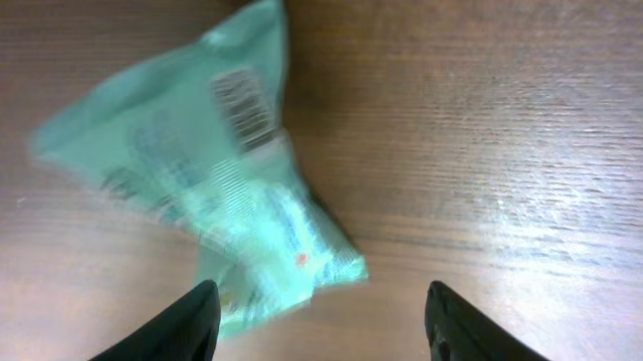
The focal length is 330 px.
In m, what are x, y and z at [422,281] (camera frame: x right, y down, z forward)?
(0.053, 0.052, 0.166)

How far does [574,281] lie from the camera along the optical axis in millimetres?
148

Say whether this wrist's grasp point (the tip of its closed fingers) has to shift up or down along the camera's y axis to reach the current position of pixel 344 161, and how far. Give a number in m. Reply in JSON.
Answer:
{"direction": "up", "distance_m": 0.042}

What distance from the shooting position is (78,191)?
175 mm

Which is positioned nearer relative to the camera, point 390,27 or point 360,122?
point 390,27

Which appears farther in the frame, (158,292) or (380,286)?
(158,292)

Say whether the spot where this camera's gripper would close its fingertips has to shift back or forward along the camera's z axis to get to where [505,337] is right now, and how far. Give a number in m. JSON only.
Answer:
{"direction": "back", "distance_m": 0.032}

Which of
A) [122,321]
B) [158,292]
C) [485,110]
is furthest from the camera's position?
[122,321]

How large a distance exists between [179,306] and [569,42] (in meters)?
0.130

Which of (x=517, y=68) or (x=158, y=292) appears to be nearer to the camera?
(x=517, y=68)

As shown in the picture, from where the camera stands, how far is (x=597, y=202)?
123mm

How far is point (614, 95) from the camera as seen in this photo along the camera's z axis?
102 mm

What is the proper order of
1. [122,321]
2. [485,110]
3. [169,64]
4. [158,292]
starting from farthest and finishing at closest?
[122,321]
[158,292]
[485,110]
[169,64]

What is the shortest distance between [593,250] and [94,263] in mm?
277

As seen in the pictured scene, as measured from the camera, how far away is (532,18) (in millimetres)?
94

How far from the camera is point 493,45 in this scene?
100 millimetres

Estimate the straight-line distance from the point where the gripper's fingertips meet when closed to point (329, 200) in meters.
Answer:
0.058

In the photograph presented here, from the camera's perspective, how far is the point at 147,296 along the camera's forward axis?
227mm

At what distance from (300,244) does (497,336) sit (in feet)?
0.212

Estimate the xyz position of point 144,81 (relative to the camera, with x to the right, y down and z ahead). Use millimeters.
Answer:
(-48, -27, 88)

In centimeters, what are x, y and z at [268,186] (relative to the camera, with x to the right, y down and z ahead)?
(-1.5, 0.2, 9.8)

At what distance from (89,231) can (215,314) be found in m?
0.148

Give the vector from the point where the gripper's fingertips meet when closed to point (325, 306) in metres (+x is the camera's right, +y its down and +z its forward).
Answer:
(0.004, 0.041, 0.100)

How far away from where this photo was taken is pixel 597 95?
102 mm

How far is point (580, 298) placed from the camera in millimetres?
153

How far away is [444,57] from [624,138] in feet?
0.221

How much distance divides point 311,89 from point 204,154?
48mm
